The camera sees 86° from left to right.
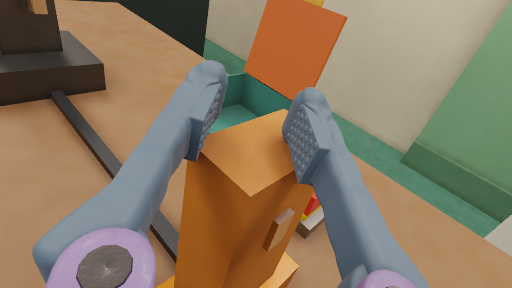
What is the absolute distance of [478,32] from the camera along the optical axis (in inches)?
62.10

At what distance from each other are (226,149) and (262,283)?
5.75 inches

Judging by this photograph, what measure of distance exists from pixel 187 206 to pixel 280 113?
0.246 feet

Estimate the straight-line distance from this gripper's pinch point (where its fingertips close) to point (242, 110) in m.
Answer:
0.409

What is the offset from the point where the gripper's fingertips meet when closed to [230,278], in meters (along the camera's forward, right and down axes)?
(0.014, -0.014, 0.092)

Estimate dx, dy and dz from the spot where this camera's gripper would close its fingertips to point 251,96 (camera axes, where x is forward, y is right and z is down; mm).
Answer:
(394, -9, -71)

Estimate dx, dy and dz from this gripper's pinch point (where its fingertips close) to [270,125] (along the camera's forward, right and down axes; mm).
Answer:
(18, 8, 10)

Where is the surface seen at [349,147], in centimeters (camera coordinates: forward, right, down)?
(194.9, 65.9, 2.5)

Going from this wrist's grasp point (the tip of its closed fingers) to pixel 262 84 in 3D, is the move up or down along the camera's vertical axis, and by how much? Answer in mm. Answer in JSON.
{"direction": "up", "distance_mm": 87}

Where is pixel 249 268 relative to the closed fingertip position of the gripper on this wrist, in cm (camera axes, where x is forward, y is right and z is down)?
(3.1, -0.4, 9.5)

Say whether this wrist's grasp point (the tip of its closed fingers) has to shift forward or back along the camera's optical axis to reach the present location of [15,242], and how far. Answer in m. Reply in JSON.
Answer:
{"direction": "forward", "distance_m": 0.121}

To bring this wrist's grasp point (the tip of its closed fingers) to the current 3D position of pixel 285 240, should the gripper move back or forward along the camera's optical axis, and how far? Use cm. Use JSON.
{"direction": "forward", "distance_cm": 6.0}

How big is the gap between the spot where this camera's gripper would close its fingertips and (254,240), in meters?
0.070

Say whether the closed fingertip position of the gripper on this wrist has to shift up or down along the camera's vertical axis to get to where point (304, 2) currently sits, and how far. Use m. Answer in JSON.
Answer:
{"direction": "up", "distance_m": 0.197}

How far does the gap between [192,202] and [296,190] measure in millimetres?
54

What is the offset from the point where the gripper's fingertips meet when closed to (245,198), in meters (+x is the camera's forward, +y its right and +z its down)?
(-0.026, -0.004, 0.042)

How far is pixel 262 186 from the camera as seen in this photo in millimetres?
112

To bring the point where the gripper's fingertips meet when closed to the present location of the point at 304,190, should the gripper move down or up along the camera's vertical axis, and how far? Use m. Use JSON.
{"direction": "down", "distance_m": 0.047}

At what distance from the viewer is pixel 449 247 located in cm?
37.6

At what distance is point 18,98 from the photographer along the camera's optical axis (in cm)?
40.9
